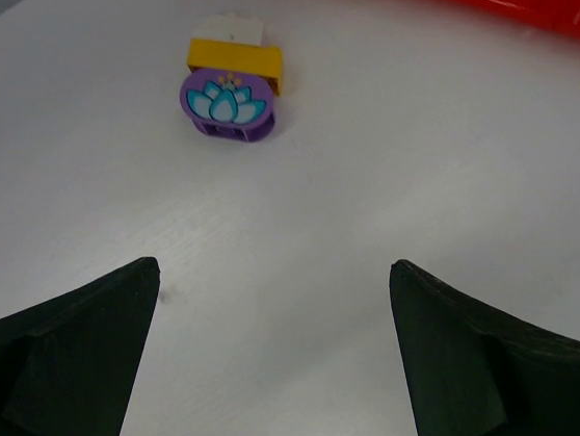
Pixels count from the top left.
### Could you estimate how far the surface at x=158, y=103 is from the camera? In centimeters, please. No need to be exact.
Looks like 30 cm.

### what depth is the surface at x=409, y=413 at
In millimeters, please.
Estimated at 271 mm.

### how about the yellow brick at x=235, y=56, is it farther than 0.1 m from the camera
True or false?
True.

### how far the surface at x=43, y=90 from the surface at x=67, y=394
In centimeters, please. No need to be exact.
29 cm or so.

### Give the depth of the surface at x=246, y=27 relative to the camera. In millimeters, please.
That's 272 mm.

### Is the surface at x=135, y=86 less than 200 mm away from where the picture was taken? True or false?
False.

